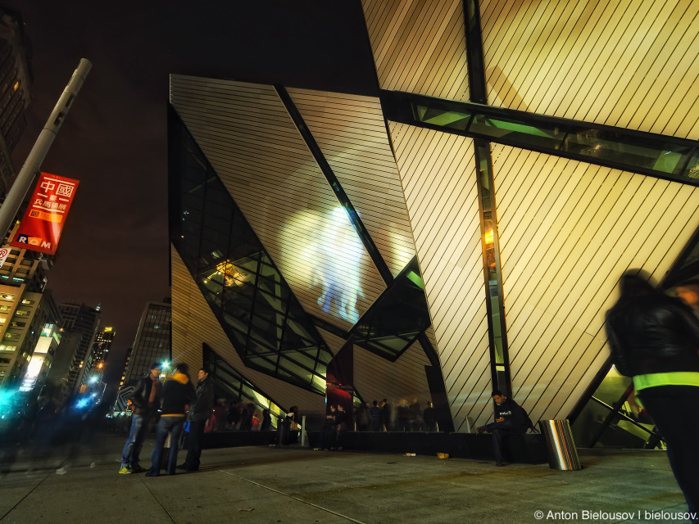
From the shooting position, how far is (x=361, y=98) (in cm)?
1079

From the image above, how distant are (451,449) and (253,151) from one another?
460 inches

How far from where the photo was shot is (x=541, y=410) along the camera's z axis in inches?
299

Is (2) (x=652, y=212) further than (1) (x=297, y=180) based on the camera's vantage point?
No

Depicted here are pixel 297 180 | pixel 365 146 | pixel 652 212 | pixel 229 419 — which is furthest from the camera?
pixel 229 419

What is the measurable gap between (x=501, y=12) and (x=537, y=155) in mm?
3410

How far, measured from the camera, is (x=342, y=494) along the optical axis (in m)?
3.72

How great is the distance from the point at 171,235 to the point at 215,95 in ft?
32.5

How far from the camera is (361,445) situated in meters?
10.3

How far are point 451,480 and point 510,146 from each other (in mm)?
6921

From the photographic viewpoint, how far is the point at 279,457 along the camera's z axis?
8.19m

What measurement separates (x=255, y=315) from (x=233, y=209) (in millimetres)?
6251

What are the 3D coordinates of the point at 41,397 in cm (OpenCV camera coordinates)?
(-699, 307, 810)

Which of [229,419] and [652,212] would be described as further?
[229,419]

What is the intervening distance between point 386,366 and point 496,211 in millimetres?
8716

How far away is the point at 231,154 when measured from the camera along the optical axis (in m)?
14.6

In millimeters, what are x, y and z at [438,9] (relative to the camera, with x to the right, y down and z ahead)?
(2195, -6338, 9433)

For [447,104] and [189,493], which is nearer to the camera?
[189,493]

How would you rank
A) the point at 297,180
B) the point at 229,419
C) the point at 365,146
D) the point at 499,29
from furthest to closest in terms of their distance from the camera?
the point at 229,419, the point at 297,180, the point at 365,146, the point at 499,29

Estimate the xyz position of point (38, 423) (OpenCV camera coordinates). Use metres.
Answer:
(-6.81, 3.53, 7.80)

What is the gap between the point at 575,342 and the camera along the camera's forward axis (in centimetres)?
738

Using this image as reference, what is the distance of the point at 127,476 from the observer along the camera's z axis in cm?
516

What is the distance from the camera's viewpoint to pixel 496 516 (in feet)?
9.20
